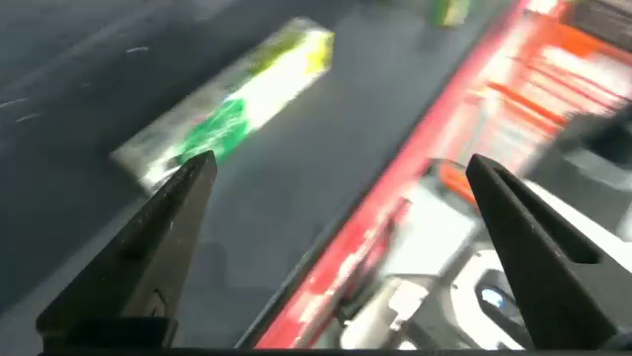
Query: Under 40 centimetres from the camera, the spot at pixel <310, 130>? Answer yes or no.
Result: yes
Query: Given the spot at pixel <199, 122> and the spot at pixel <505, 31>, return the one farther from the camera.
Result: the spot at pixel <505, 31>
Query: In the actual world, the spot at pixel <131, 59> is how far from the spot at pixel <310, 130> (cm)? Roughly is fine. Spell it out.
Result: twenty-one centimetres
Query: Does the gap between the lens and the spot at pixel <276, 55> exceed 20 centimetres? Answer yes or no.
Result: yes
